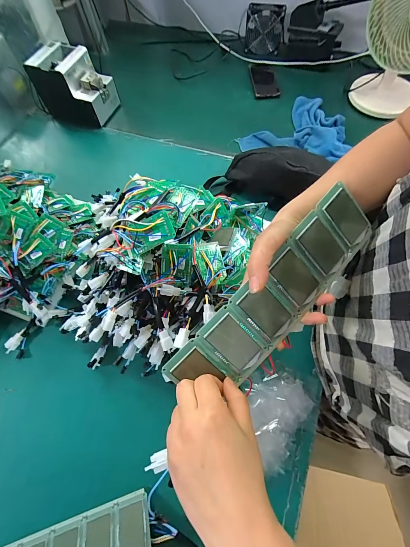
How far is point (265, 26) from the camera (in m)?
0.845
